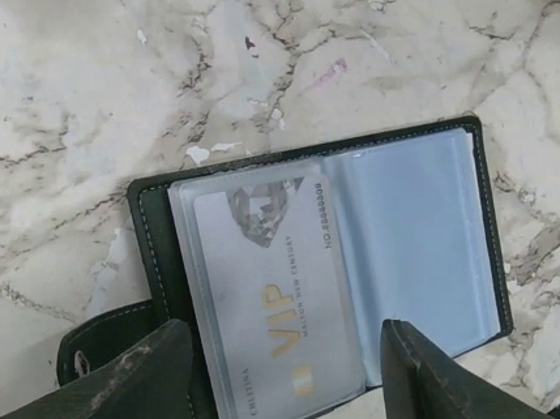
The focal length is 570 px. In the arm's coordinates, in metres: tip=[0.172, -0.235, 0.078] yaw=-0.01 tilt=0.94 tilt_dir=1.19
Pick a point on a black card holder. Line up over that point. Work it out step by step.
Black card holder: pixel (89, 340)
Spot straight below the gripper: (224, 313)
Offset right in the image ≈ -0.045 m
Offset up in the image ≈ -0.005 m
Image right, in the arm's axes = (cos(yaw), sin(yaw)) = (cos(-0.01), sin(-0.01)) = (1.000, -0.010)
Image up, in the arm's axes = (-sin(yaw), cos(yaw)) = (0.010, 1.000)
Move = offset right × image right + offset up × image up = -0.045 × (1.000, -0.010) + (-0.005) × (0.010, 1.000) = (-0.045, -0.005) m
New position = tip + move = (0.172, -0.235) + (-0.045, -0.005) = (0.127, -0.240) m
Distance to move = √((-0.045)² + (-0.005)²) = 0.045 m
Lined up before moving (within 0.02 m)? 0.045 ≥ 0.02, so no
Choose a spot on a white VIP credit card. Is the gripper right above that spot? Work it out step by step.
White VIP credit card: pixel (281, 351)
Spot straight below the gripper: (224, 313)
Offset right in the image ≈ 0.022 m
Offset up in the image ≈ -0.015 m
Image right, in the arm's axes = (cos(yaw), sin(yaw)) = (cos(-0.01), sin(-0.01)) = (1.000, -0.010)
Image up, in the arm's axes = (-sin(yaw), cos(yaw)) = (0.010, 1.000)
Move = offset right × image right + offset up × image up = 0.022 × (1.000, -0.010) + (-0.015) × (0.010, 1.000) = (0.022, -0.015) m
New position = tip + move = (0.172, -0.235) + (0.022, -0.015) = (0.194, -0.250) m
Distance to move = √(0.022² + (-0.015)²) = 0.027 m
Lined up (within 0.02 m)? 0.027 ≥ 0.02, so no
